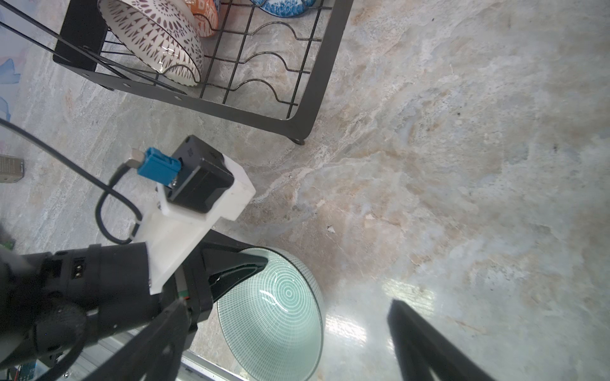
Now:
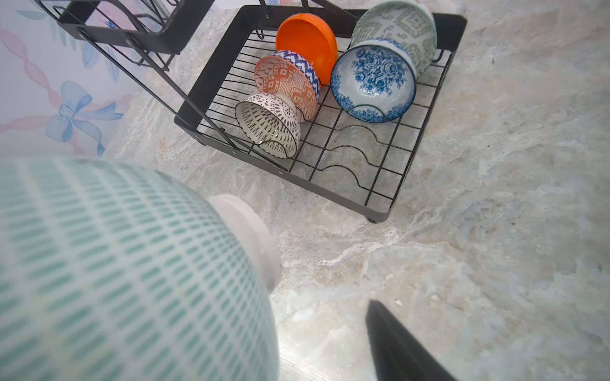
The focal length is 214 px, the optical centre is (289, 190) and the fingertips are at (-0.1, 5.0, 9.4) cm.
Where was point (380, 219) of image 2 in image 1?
[300, 135]
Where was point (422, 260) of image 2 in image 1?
[355, 178]
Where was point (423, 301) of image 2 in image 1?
[357, 223]
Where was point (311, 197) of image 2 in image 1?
[232, 128]
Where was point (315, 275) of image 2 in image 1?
[243, 217]
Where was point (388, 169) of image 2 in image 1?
[308, 71]
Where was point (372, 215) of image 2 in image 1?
[290, 132]
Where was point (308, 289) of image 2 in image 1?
[236, 232]
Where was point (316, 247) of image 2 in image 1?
[241, 186]
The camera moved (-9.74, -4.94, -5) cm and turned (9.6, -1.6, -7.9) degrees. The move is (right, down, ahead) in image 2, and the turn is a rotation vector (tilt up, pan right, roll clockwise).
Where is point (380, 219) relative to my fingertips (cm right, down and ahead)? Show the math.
Same point in image 1: (300, 135)
Lens distortion: small
With the camera's turn undone = (300, 135) rotated by (-9.6, 1.6, 7.9) degrees = (310, 174)
Disparity in x = 310 - 380 = -70 px
Pixels from centre = 310 - 289 = 21 px
Depth = (focal length × move right - pixels from centre × move ahead) / disparity = (214 × (-9.74) - 21 × (-5)) / (-70) = (-2084.36 - (-105)) / (-70) = -1979.36 / (-70) = 28.3 cm
Right of the camera ≈ 12.2 cm
Down from the camera ≈ 3.6 cm
Offset = (right, down, depth) - fingertips = (12.2, 3.6, 28.3) - (-0.1, 5.0, 9.4) = (12.3, -1.4, 18.9) cm
Between the fingers? no
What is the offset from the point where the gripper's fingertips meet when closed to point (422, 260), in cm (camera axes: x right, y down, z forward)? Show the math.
Same point in image 1: (355, 178)
Lens distortion: small
With the camera's turn undone = (355, 178) rotated by (-9.6, 1.6, 7.9) degrees = (361, 224)
Disparity in x = 361 - 422 = -61 px
Pixels from centre = 361 - 289 = 72 px
Depth = (focal length × move right - pixels from centre × move ahead) / disparity = (214 × (-9.74) - 72 × (-5)) / (-61) = (-2084.36 - (-360)) / (-61) = -1724.36 / (-61) = 28.3 cm
Right of the camera ≈ 17.8 cm
Down from the camera ≈ 8.7 cm
Offset = (right, down, depth) - fingertips = (17.8, 8.7, 28.3) - (-0.1, 5.0, 9.4) = (17.9, 3.7, 18.9) cm
Between the fingers? no
